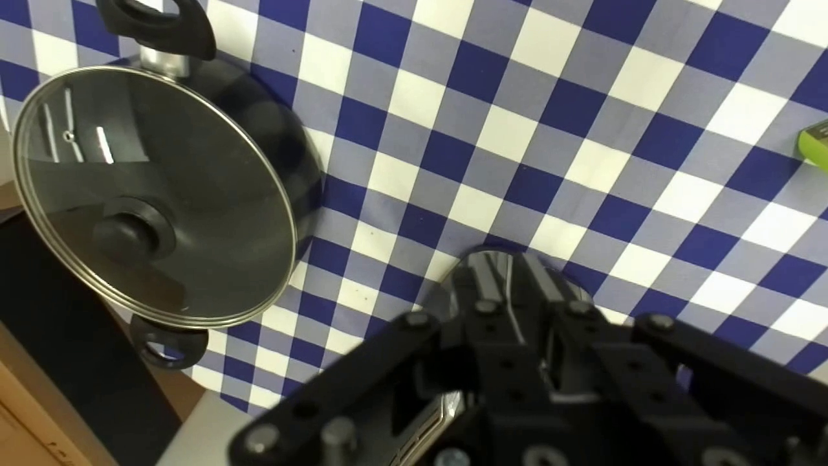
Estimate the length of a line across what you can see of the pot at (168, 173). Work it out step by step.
Actual span: about 24.4 cm
Edge pixels: (60, 258), (262, 85)
Apparent span = sqrt((262 - 60)^2 + (258 - 85)^2) = 266 px
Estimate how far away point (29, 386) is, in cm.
74.1
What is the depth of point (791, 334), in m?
0.487
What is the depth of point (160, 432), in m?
1.008
